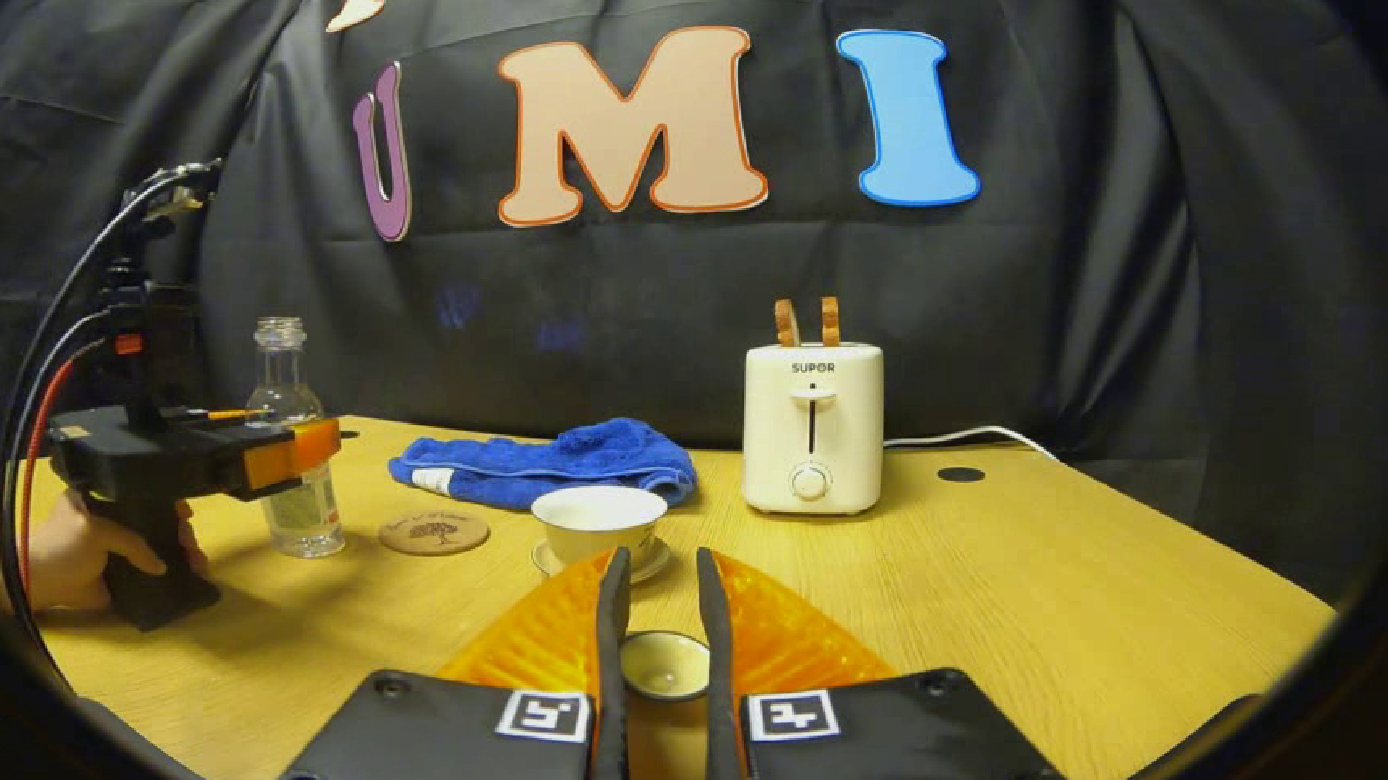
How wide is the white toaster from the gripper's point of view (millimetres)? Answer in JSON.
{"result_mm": 123}
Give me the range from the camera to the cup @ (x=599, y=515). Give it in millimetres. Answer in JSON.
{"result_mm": 335}
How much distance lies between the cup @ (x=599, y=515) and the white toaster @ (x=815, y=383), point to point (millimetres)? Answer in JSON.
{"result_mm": 215}
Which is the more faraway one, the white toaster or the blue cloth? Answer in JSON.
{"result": "blue cloth"}
